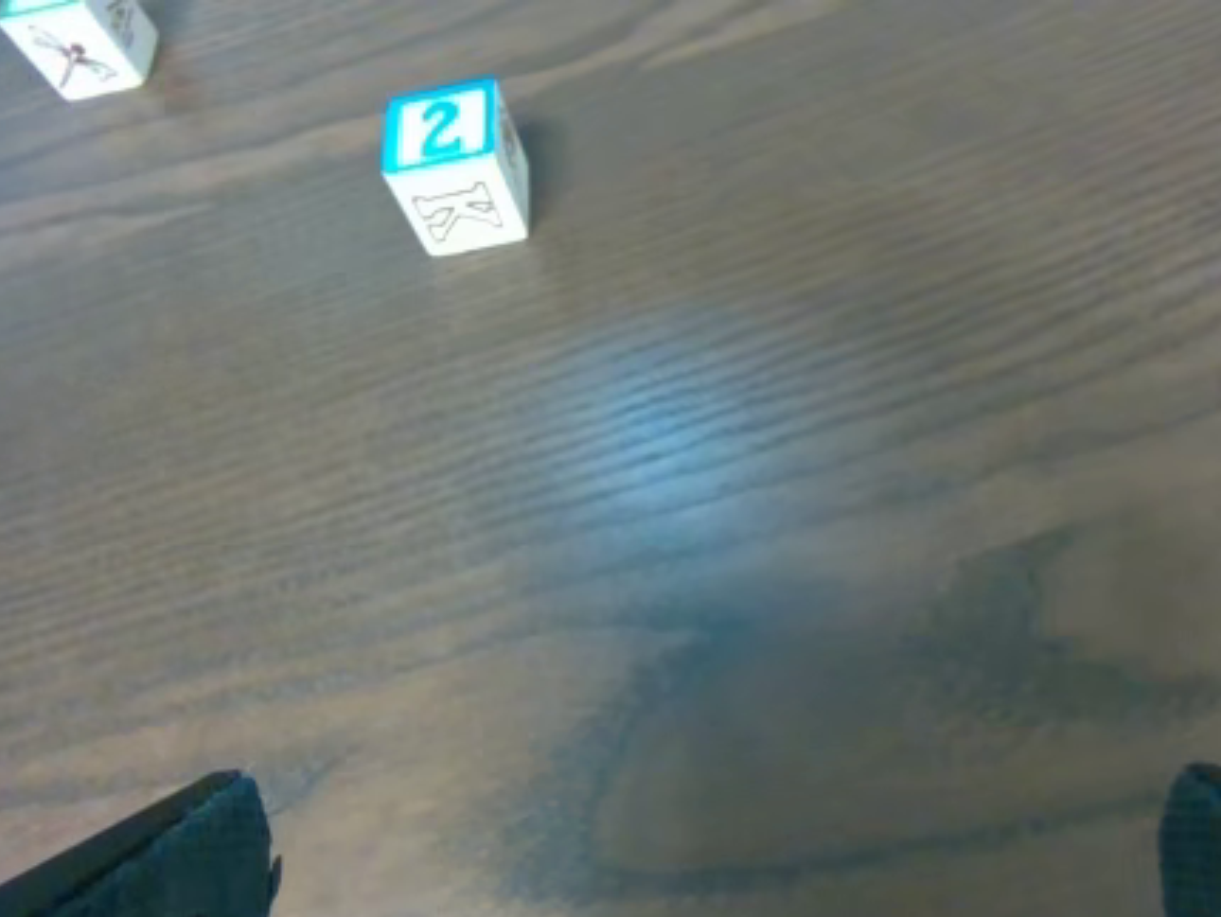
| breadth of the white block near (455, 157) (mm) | 36 |
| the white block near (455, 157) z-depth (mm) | 226 |
